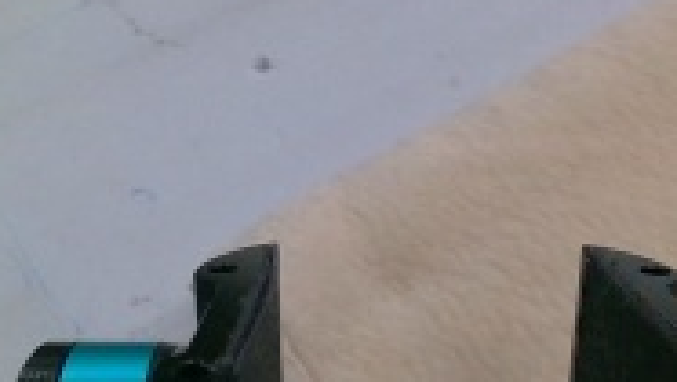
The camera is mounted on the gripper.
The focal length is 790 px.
(1) Estimate the distance from the camera to the surface at (x=27, y=20).
Solution: 268 mm
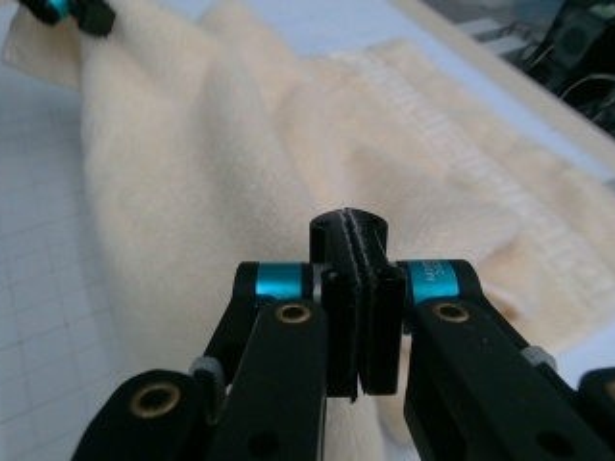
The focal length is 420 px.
(2) Estimate the distance from the camera to the surface at (x=314, y=402).
Solution: 53 mm
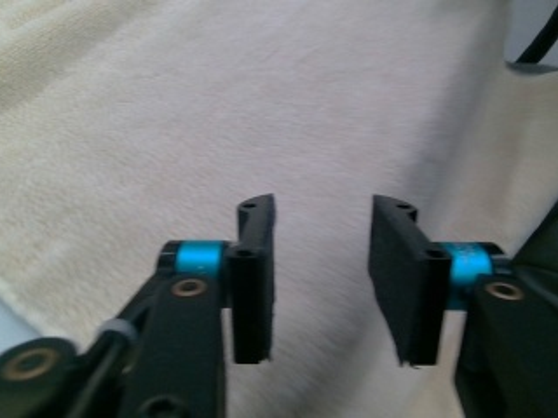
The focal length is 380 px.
(3) Estimate the distance from the camera to the surface at (x=110, y=349).
Solution: 63 mm
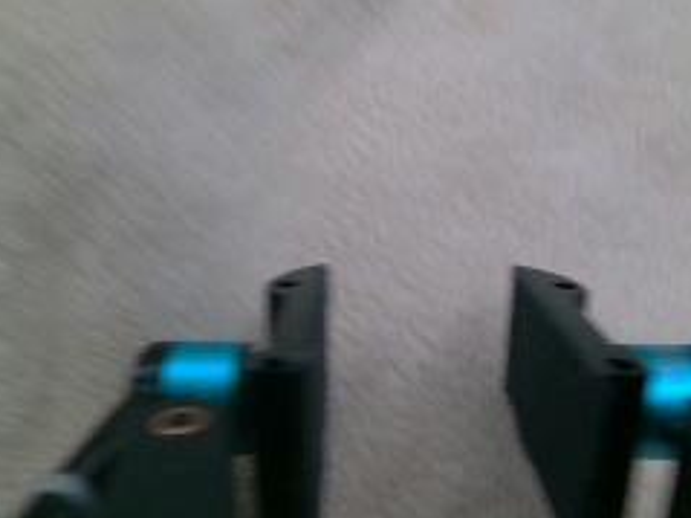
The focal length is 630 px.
(4) Estimate the distance from the camera to the surface at (x=461, y=175).
Solution: 138 mm
